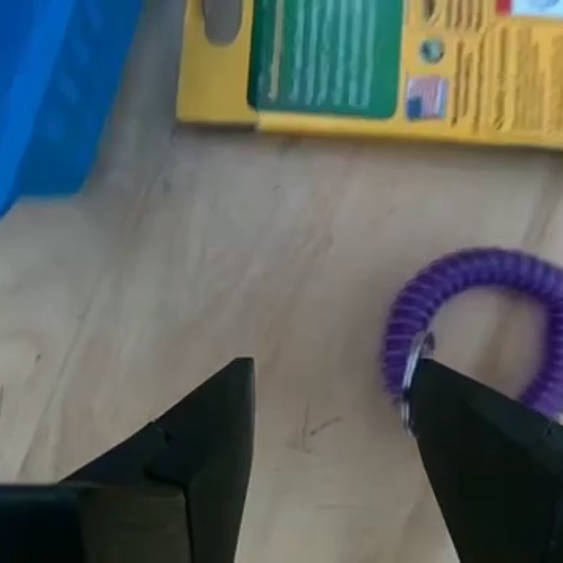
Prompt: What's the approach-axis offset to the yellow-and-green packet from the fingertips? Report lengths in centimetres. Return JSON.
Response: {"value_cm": 2.5}

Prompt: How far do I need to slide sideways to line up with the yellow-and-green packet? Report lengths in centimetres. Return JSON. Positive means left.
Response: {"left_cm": -2.0}

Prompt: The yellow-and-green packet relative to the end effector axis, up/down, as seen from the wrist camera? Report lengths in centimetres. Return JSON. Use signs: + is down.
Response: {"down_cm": -6.2}

